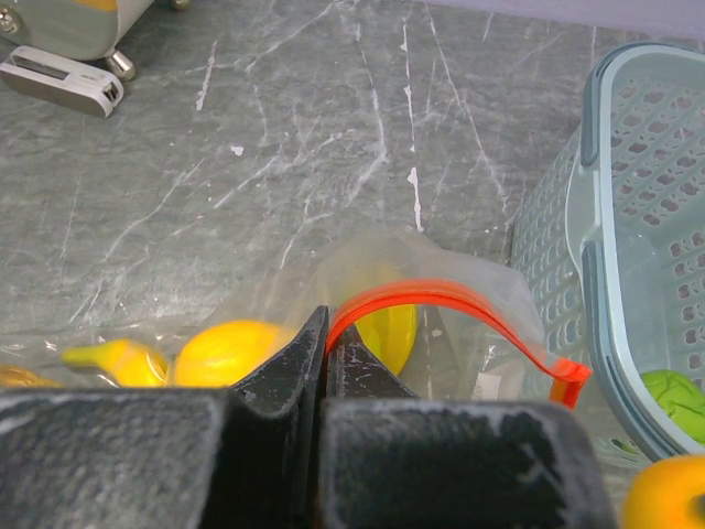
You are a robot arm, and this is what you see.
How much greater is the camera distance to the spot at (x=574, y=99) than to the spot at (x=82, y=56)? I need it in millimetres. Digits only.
113
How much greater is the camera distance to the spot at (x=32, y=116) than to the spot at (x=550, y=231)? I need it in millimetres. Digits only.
82
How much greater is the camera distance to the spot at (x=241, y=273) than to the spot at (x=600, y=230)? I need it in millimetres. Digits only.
138
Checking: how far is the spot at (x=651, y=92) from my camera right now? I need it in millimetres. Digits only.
322
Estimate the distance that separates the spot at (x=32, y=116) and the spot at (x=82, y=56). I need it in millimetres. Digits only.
75
